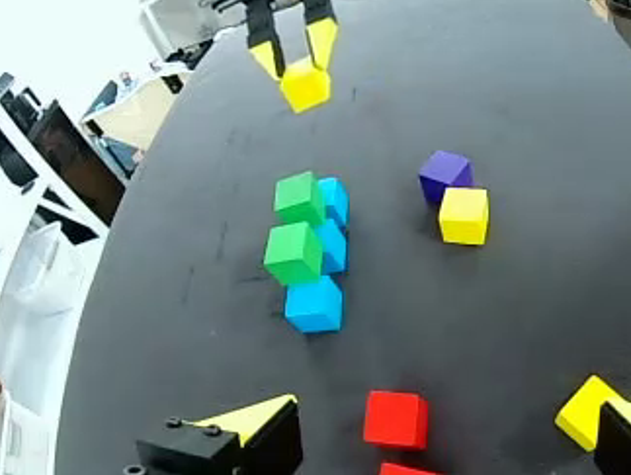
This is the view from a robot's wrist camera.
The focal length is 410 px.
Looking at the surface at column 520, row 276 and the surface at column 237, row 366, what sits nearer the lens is the surface at column 520, row 276.
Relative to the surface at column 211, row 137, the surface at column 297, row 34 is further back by 0.11 metres.
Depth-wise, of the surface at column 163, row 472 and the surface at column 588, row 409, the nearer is the surface at column 163, row 472.
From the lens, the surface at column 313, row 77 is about 0.31 metres away.
